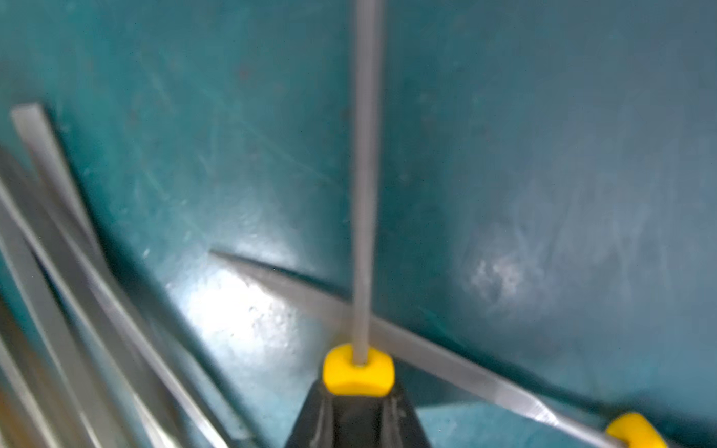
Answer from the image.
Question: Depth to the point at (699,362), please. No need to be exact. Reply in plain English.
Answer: Close to 96 mm.

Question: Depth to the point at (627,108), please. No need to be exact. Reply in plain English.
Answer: Close to 75 mm.

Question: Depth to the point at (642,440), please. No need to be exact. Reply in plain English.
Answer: Close to 94 mm.

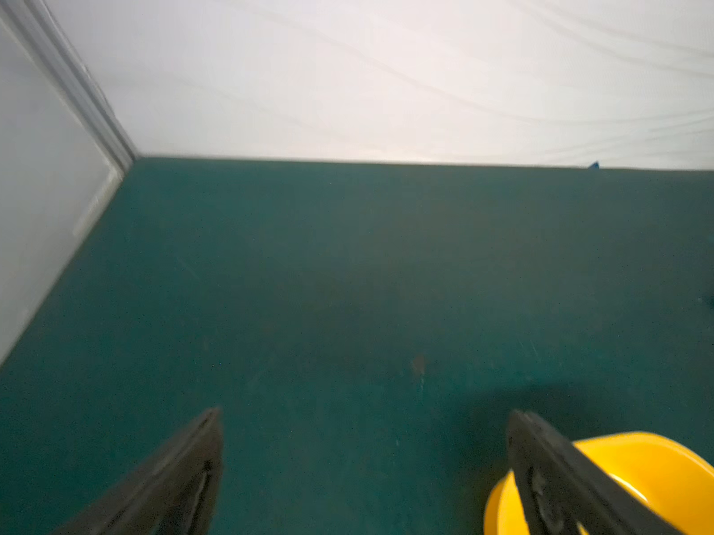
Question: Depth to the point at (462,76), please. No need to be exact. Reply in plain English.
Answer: Close to 384 mm.

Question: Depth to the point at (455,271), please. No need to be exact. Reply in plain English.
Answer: Close to 358 mm.

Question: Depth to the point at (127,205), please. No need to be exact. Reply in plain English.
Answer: Close to 435 mm.

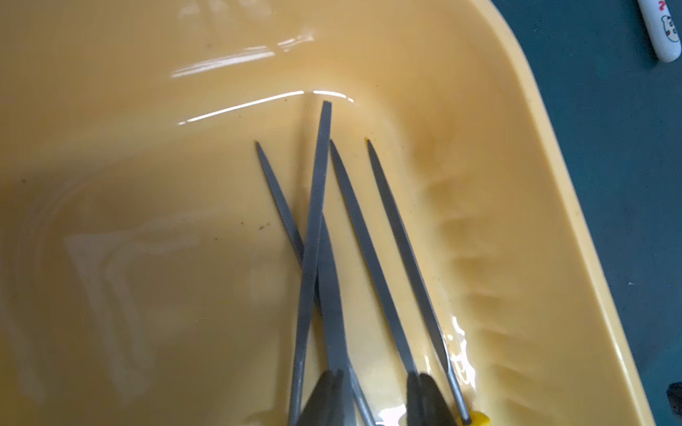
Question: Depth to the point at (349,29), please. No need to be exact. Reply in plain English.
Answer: Close to 110 mm.

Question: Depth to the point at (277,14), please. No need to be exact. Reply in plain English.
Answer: Close to 98 mm.

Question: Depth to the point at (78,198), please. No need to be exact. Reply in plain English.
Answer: Close to 117 mm.

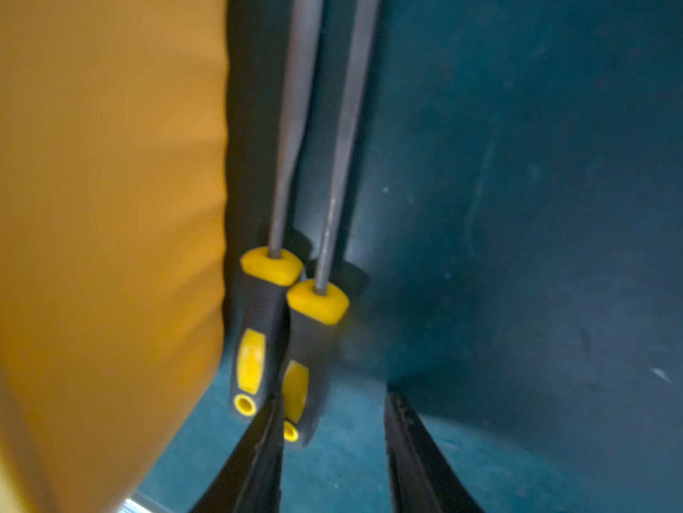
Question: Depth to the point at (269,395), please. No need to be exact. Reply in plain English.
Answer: Close to 97 mm.

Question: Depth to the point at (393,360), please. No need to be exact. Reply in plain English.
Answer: Close to 96 mm.

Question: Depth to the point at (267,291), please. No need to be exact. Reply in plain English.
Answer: Close to 87 mm.

